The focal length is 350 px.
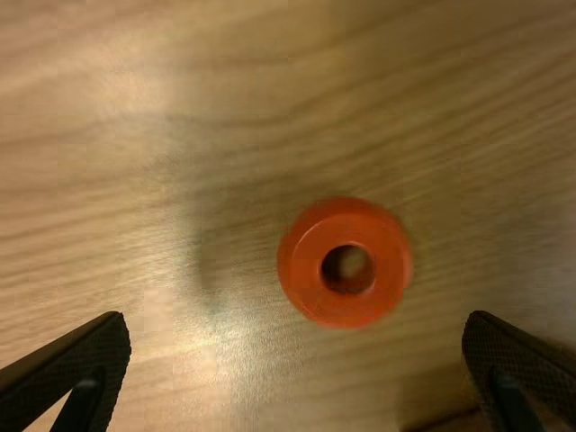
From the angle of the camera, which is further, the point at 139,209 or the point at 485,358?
the point at 139,209

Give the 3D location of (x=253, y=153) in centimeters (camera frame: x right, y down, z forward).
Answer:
(-1.3, -2.1, 12.1)

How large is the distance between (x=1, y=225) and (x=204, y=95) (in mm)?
88

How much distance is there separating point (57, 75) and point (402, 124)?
0.118 meters

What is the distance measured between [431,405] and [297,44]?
0.467 feet

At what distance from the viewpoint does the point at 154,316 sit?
13.1cm

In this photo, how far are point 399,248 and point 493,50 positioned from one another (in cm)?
7.4

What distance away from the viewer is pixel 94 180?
123mm

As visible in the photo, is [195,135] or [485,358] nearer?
[485,358]

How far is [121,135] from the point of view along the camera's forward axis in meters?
0.121

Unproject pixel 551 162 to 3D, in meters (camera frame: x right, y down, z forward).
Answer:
(0.090, -0.018, 0.121)

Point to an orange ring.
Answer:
[302,274]

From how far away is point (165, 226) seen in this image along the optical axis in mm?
126

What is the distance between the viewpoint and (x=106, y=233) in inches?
4.97

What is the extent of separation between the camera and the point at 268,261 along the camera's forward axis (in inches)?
5.02

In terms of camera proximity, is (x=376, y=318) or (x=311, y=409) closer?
(x=376, y=318)

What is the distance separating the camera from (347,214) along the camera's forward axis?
0.343 feet

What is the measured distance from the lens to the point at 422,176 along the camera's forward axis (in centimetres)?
12.2
